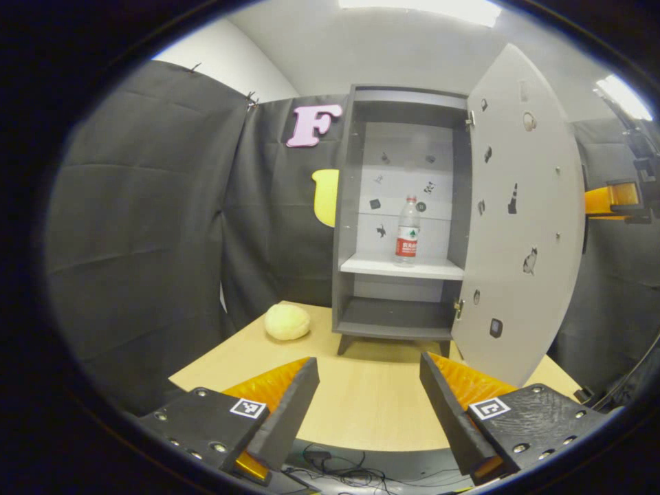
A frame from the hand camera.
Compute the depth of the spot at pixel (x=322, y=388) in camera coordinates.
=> Approximately 51.0 centimetres.
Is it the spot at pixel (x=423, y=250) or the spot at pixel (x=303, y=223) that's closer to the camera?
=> It's the spot at pixel (x=423, y=250).
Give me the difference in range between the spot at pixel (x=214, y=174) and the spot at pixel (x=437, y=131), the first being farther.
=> That's about 30.9 centimetres.
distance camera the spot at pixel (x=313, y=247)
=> The spot at pixel (x=313, y=247) sits about 109.4 centimetres away.
